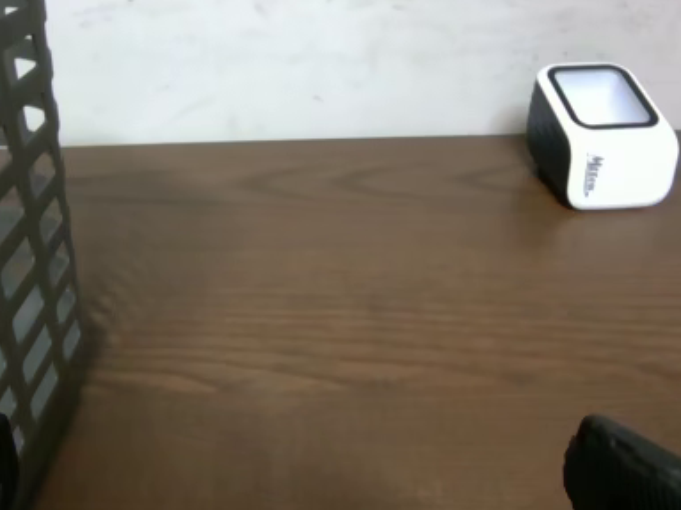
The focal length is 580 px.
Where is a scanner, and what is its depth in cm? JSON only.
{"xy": [605, 137], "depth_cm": 43.8}
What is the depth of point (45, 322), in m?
0.250
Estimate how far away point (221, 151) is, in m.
0.593
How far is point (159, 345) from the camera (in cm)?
35.6
